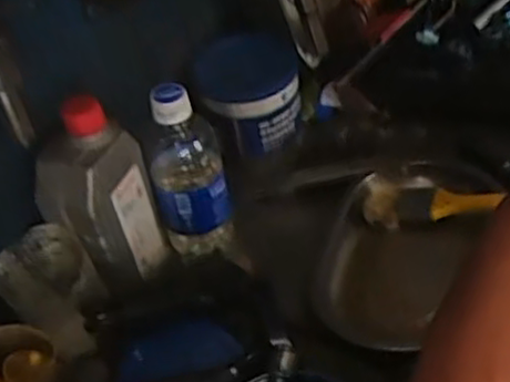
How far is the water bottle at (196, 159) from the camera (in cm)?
66.6
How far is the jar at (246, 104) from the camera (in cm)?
78.4
